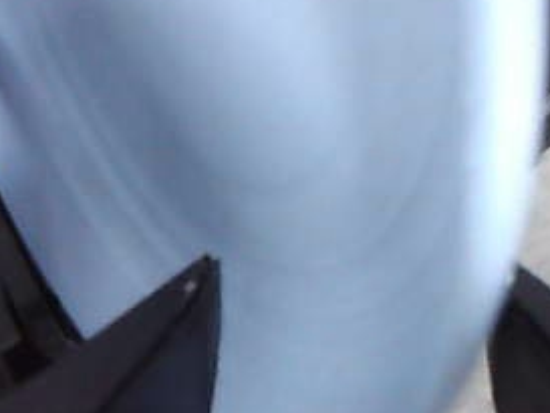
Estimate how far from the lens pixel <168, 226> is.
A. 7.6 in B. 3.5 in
A. 7.6 in
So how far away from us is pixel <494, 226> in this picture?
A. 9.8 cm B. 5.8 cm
A. 9.8 cm
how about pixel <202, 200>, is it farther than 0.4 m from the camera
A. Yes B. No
B. No
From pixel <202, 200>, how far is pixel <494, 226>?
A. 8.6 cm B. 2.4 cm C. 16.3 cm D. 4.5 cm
A. 8.6 cm
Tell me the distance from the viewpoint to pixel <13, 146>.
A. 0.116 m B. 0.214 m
B. 0.214 m
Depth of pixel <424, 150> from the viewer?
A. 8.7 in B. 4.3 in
B. 4.3 in
